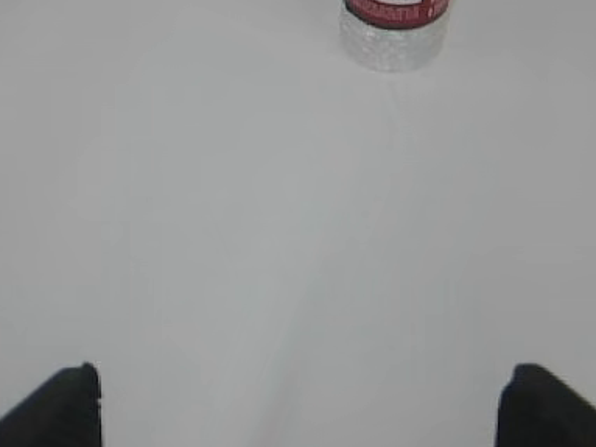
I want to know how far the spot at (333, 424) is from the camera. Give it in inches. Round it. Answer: About 13in.
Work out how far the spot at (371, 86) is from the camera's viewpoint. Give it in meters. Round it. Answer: Looks like 0.45m.
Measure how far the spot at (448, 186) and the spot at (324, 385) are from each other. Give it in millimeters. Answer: That's roughly 132mm.
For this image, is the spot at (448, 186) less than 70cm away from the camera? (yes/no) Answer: yes
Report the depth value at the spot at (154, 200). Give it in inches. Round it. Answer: Approximately 16in.
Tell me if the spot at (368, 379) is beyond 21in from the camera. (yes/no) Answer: no
